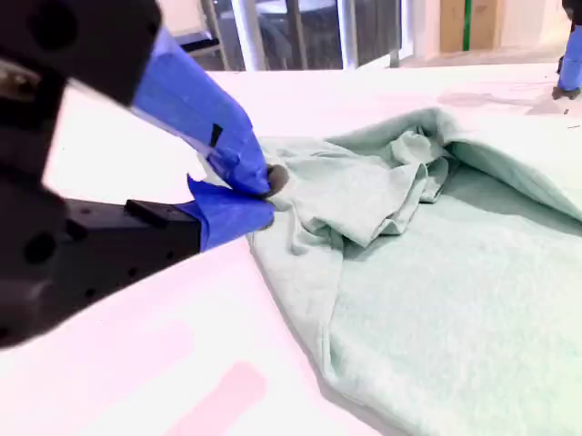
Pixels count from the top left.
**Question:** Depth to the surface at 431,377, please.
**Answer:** around 14.3 cm

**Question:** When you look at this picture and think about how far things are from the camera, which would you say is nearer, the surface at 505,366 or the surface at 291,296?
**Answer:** the surface at 505,366

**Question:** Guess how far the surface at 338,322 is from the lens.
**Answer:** around 17.3 cm

